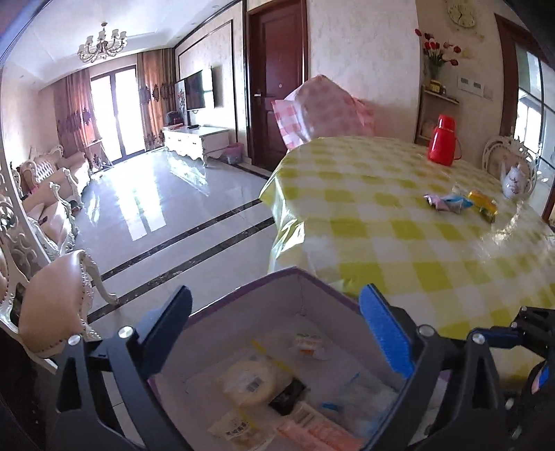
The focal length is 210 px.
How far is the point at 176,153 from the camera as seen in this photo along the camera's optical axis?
3722 millimetres

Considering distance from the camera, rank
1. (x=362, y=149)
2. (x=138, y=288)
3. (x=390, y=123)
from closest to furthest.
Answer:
(x=362, y=149), (x=138, y=288), (x=390, y=123)

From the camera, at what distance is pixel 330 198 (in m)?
0.421

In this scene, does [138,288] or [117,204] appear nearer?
[138,288]

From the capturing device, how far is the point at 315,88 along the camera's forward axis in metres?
1.197

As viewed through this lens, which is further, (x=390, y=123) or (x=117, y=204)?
(x=117, y=204)

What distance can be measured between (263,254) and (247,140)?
6.231ft

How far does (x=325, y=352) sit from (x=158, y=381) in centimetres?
23.1

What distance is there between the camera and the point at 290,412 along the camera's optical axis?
19.7 centimetres

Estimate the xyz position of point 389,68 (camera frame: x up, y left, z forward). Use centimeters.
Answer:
(117.4, -82.5, 107.5)

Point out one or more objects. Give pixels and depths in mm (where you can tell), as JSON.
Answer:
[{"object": "padded chair", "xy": [52, 305]}, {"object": "small white-and-orange packet", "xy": [307, 343], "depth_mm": 281}, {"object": "red flask", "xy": [444, 141], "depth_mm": 681}, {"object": "yellow checked table", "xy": [399, 243], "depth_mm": 304}, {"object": "white teapot", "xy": [515, 180]}, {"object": "purple-rimmed box", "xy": [298, 274], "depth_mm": 297}]

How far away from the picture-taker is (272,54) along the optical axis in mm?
1838

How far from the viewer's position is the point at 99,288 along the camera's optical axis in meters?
0.879

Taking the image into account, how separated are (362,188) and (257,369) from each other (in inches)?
16.67

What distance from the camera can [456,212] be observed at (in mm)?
389

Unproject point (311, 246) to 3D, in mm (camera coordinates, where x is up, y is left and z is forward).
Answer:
(-27, -52, 315)

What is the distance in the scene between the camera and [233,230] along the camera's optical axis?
5.520 ft

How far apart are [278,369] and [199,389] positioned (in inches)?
4.63
